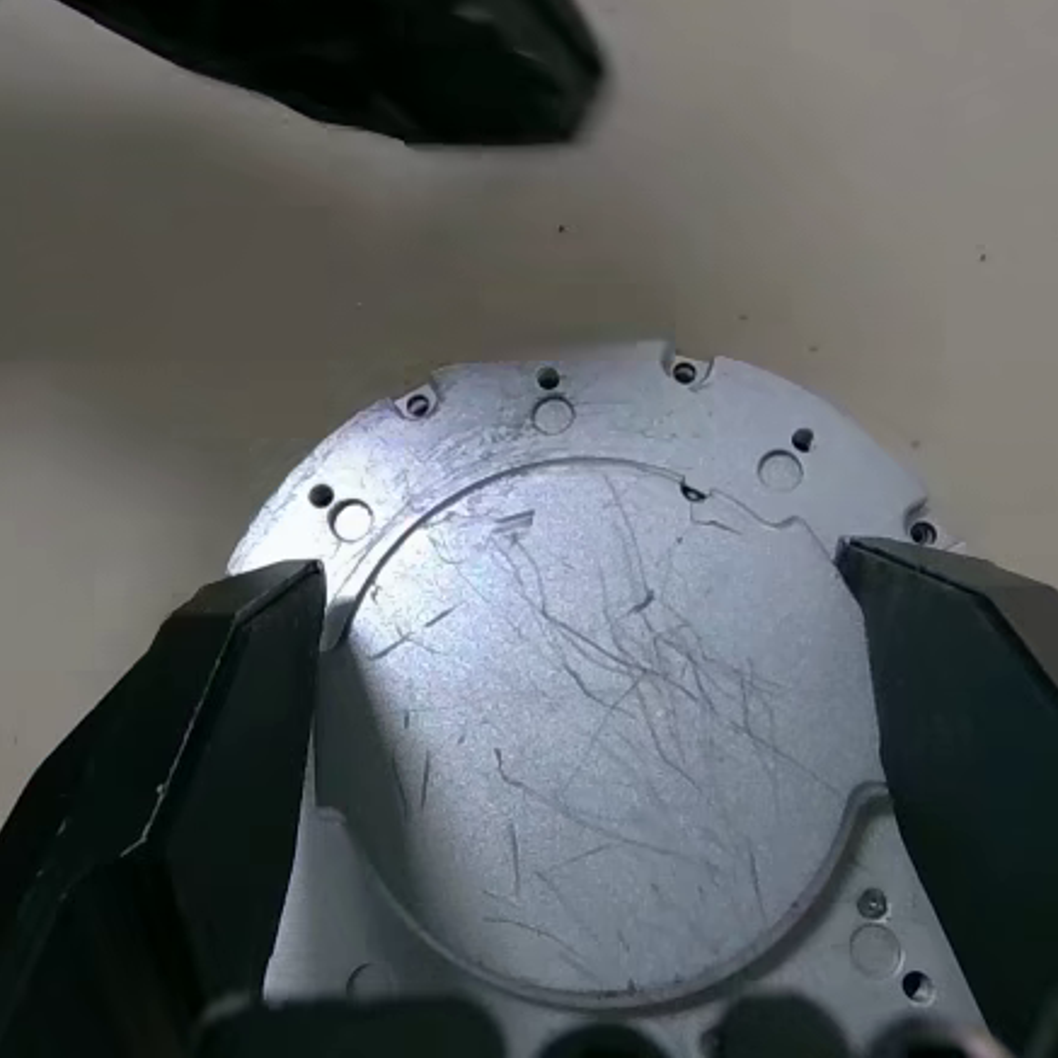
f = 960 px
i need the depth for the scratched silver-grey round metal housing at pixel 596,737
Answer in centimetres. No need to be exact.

around 10 cm

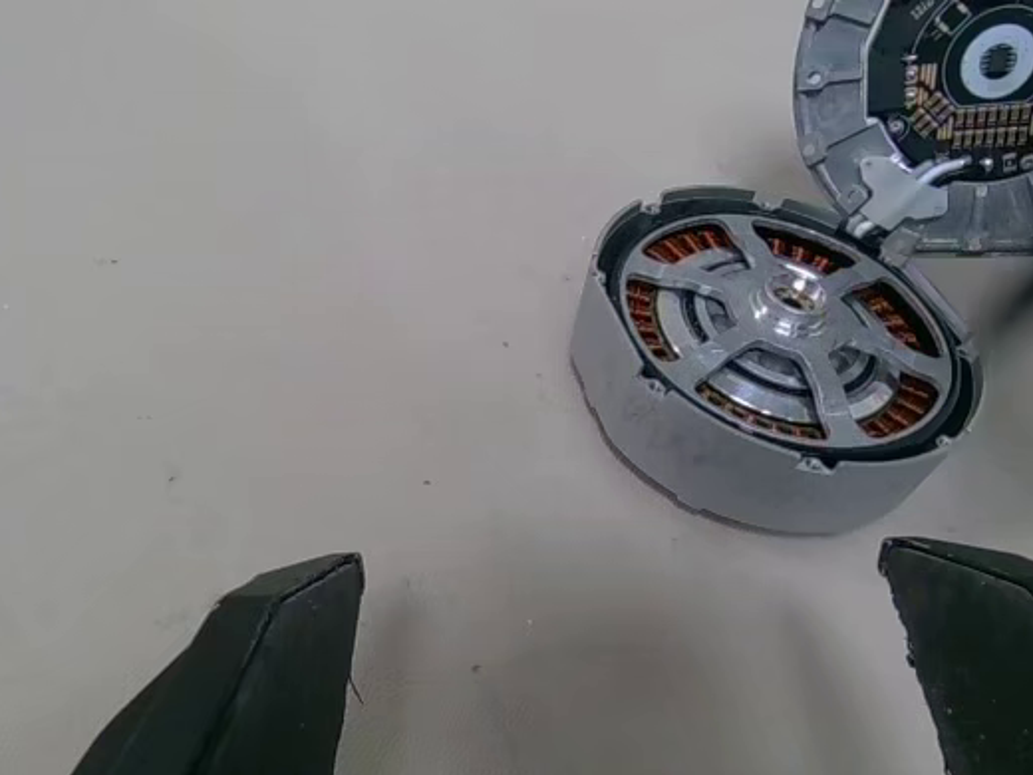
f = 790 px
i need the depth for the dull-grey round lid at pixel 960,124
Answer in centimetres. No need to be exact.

around 16 cm

